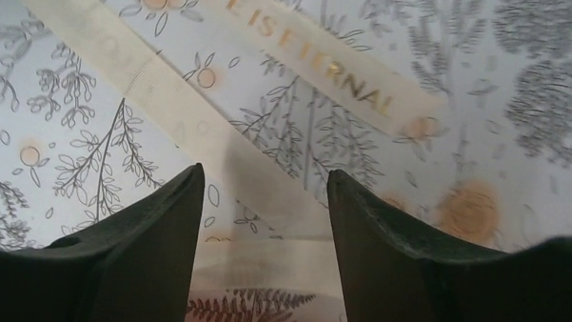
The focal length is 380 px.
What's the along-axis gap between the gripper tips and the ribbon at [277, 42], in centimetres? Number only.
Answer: 5.6
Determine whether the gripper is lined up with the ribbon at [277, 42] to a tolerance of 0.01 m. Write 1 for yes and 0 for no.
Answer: 0
